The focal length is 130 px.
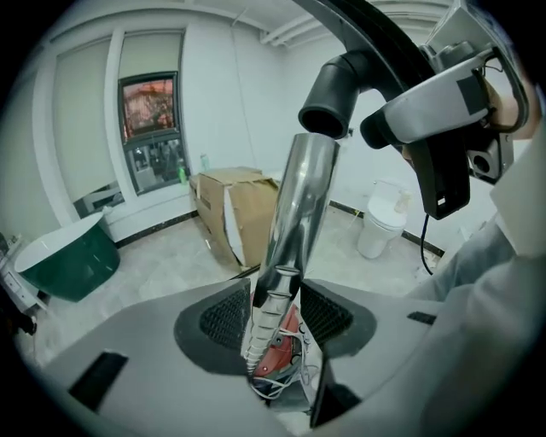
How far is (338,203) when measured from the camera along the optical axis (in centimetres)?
177.7

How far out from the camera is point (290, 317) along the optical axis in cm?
35.9

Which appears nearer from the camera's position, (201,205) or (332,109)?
(332,109)

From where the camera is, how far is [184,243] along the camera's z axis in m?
1.148

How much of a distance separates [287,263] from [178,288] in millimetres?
1106

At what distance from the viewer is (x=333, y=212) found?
1648 millimetres

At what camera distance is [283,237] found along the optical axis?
0.078 m

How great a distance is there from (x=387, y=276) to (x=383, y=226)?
1.496 feet

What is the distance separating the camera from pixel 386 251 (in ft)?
3.340

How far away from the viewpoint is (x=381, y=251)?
92.6 centimetres

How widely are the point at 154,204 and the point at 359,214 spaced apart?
8.422 ft

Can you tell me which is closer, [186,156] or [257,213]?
[257,213]

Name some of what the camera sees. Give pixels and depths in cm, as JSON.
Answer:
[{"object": "chrome wand", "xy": [299, 195], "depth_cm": 7.3}]

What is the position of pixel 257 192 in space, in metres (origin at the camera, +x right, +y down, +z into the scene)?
(-0.102, -0.139, 0.730)

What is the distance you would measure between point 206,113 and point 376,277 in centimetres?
237.5

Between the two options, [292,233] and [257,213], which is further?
[257,213]

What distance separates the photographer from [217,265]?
96.4 centimetres

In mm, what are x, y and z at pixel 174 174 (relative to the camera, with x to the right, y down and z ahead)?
(-1324, -555, 1401)
